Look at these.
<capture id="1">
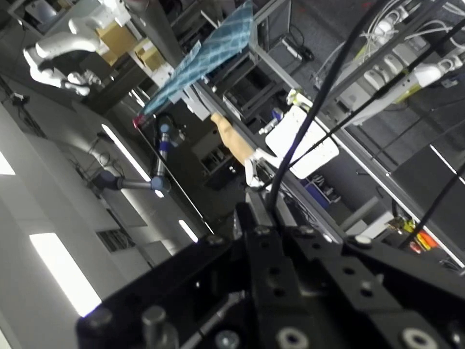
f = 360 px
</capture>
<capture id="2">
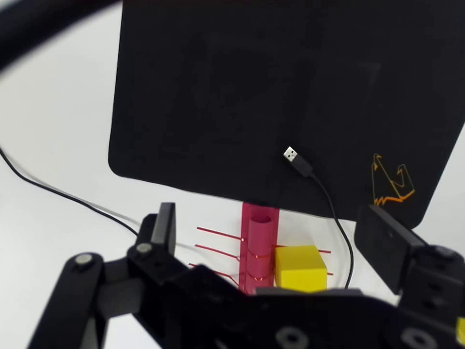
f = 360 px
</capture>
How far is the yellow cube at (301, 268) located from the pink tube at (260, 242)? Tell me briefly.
The distance from the yellow cube at (301, 268) to the pink tube at (260, 242) is 0.05 m.

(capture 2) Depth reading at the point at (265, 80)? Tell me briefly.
The point at (265, 80) sits 0.37 m from the camera.

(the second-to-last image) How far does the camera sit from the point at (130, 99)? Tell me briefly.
Looking through the camera, the point at (130, 99) is about 6.23 m away.

